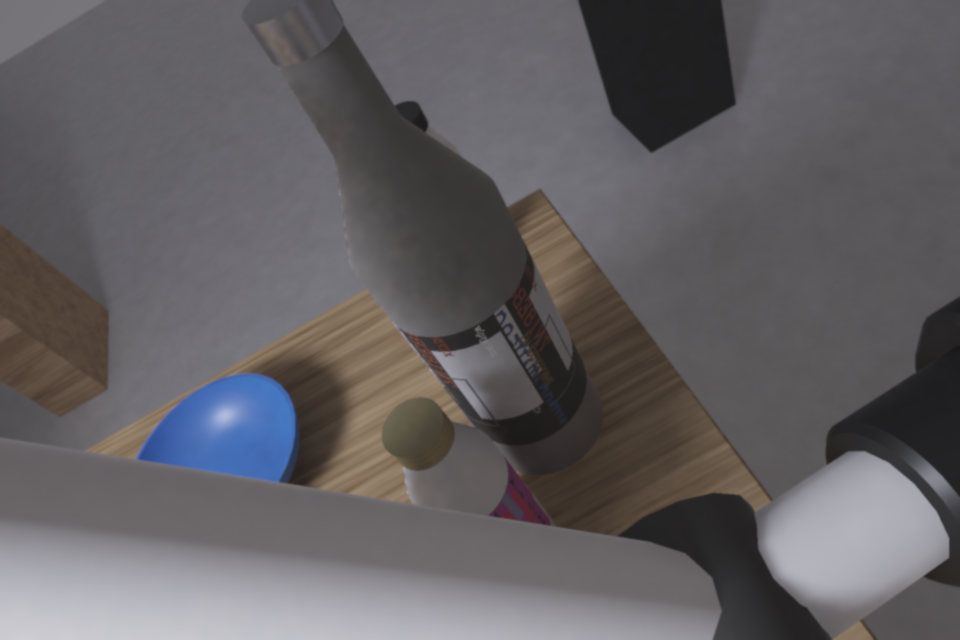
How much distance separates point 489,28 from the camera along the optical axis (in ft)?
7.77

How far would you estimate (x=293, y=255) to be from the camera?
2037 millimetres

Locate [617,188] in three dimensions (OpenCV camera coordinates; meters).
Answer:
(0.322, -0.308, 1.718)

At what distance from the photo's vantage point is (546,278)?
54.2 centimetres

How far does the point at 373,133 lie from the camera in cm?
28.0

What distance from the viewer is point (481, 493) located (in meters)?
0.34

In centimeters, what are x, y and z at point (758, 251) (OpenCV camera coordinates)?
(55.5, -13.7, 146.4)

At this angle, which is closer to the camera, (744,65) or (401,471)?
(401,471)

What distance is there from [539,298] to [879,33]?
1736 millimetres

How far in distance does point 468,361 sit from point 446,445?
0.159 ft

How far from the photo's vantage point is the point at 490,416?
39.6 centimetres

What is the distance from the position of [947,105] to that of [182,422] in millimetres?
1600

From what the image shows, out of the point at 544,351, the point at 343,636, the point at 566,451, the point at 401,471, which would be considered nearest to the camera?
the point at 343,636

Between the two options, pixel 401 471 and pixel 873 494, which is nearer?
pixel 873 494

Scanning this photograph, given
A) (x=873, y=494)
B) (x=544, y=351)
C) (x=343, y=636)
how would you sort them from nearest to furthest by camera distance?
(x=343, y=636)
(x=873, y=494)
(x=544, y=351)

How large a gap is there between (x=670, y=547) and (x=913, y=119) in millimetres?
1614

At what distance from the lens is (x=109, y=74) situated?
11.175ft

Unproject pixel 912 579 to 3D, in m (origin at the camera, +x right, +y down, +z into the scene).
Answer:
(0.131, 0.079, 0.222)

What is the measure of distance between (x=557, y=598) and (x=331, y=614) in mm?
58

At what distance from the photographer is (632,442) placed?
438 millimetres

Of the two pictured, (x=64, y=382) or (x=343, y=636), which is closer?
(x=343, y=636)

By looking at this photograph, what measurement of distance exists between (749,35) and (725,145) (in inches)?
15.81

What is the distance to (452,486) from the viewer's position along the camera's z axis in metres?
0.33
